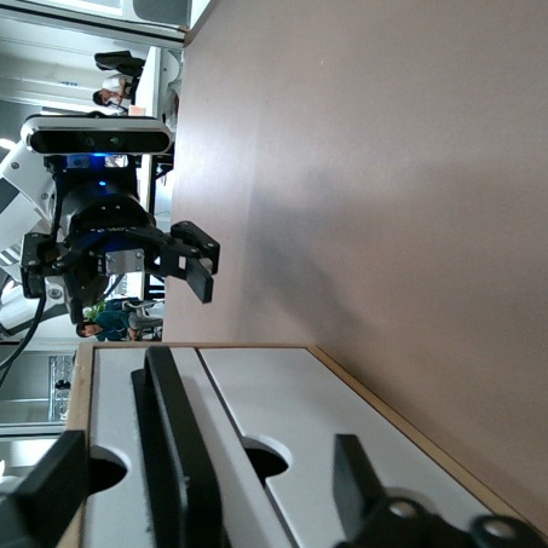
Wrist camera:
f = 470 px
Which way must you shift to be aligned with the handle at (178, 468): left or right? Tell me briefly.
Left, that's it.
